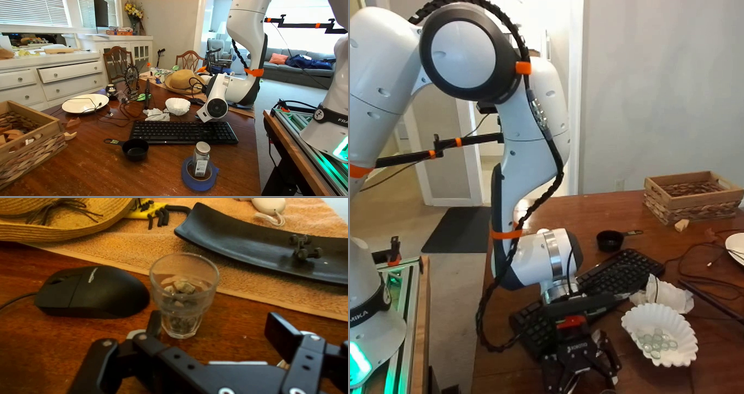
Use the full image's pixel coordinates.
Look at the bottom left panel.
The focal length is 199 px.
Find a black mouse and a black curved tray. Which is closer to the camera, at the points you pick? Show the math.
Black mouse: at (92, 293), depth ≈ 17.8 cm
Black curved tray: at (244, 247), depth ≈ 26.6 cm
Depths: 17.8 < 26.6
Closer: black mouse
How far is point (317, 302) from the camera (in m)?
0.21
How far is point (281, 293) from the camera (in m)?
0.22
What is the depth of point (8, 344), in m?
0.17
